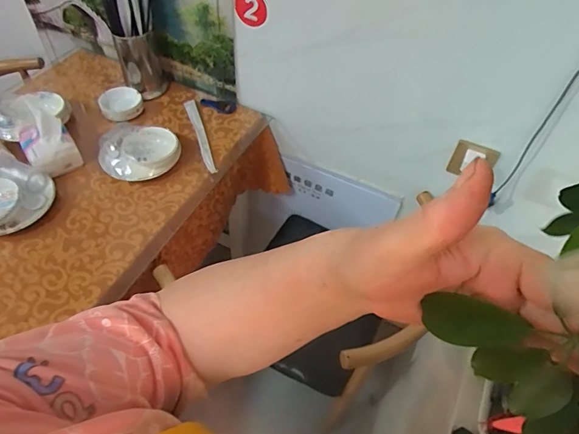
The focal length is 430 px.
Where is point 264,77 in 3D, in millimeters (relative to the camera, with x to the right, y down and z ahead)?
(-61, -344, 1051)

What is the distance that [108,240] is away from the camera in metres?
0.83

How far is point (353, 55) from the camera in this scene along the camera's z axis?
0.92 m

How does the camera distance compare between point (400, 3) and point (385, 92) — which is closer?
point (400, 3)

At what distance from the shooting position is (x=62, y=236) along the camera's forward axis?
0.84 metres

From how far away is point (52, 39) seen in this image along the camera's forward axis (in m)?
1.30

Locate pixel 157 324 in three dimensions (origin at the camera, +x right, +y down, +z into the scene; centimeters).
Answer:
(-10.3, 8.4, 33.2)

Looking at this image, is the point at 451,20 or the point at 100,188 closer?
the point at 451,20

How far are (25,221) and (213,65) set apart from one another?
0.56 metres

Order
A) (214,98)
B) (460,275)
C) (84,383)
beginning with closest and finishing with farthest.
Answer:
(460,275) → (84,383) → (214,98)

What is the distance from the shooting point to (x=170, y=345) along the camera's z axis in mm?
333

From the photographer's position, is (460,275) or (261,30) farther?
(261,30)

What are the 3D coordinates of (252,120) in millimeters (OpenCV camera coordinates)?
(-95, -248, 1095)

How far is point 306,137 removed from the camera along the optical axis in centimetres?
111.7

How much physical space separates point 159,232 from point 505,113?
2.493 ft

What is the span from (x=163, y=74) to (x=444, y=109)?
73.3 centimetres

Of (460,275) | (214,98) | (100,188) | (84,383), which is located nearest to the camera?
(460,275)

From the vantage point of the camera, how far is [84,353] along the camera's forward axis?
0.28m

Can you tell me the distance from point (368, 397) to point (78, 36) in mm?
1391

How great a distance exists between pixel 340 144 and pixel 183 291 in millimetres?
798

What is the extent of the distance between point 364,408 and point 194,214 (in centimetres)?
84.3

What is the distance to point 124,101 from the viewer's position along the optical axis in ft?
3.50

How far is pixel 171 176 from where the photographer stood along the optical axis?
951 mm
